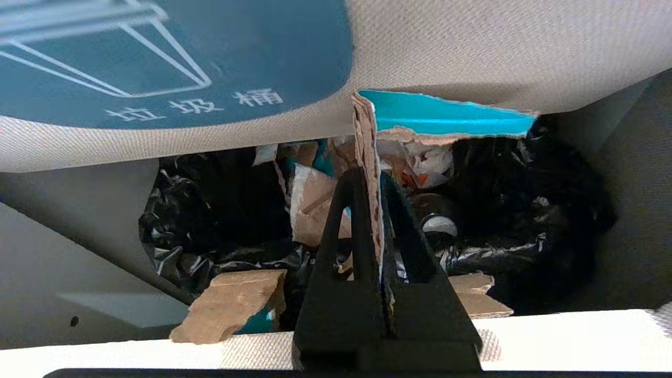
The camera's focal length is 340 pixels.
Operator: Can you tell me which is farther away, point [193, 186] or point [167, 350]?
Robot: point [193, 186]
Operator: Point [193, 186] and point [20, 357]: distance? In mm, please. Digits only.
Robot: 159
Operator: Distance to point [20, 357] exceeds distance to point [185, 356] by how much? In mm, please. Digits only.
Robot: 21
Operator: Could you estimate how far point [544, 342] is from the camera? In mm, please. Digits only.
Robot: 108
